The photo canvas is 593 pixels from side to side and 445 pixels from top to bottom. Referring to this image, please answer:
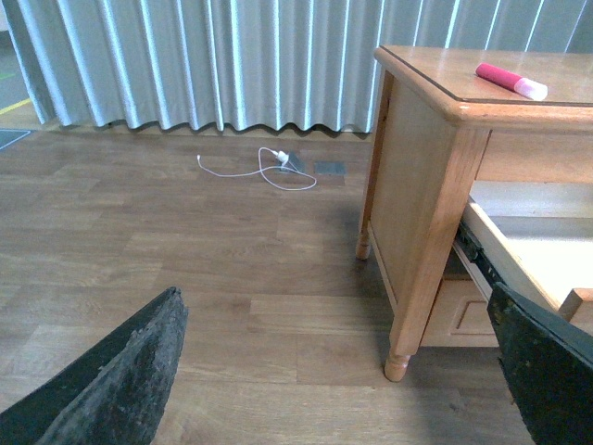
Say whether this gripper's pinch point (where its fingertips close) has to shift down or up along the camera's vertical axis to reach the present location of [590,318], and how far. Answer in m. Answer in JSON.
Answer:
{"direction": "down", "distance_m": 0.051}

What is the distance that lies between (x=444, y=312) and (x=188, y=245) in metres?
0.686

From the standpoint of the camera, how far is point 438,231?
46.8cm

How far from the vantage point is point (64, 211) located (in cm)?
111.1

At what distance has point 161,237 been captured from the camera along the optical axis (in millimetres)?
1024

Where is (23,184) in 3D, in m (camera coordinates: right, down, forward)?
(-0.924, -0.149, 1.241)

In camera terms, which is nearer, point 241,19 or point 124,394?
point 124,394

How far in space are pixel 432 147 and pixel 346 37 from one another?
119.1 centimetres

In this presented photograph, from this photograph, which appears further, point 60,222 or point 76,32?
point 76,32

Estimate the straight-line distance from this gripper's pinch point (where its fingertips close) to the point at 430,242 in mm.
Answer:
411

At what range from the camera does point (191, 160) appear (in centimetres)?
146.0

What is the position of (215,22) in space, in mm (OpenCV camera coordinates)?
(-307, -782, 1398)

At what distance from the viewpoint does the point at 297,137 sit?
174.5 cm

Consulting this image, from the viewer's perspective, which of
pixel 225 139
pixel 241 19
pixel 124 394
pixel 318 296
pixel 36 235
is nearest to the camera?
pixel 124 394

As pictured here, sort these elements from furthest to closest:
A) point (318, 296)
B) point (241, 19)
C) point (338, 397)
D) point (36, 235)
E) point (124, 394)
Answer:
point (241, 19) > point (36, 235) > point (318, 296) > point (338, 397) > point (124, 394)

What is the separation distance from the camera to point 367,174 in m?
0.849

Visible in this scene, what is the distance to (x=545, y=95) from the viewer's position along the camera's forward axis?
1.219 feet

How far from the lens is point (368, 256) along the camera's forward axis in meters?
0.989

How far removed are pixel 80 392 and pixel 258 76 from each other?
5.374ft

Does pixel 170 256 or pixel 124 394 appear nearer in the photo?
pixel 124 394

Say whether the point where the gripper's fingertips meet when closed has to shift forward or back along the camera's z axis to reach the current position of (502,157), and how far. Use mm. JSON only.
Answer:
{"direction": "forward", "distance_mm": 307}

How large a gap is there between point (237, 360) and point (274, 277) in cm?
25.0

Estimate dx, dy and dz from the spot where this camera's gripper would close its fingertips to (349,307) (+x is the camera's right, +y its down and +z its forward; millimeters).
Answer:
(111, 160, 732)

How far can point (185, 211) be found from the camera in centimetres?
114.4

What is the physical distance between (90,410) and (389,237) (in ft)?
2.202

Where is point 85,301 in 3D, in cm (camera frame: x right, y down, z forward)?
(-47.0, 16.4, 81.9)

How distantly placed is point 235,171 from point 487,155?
1.101 metres
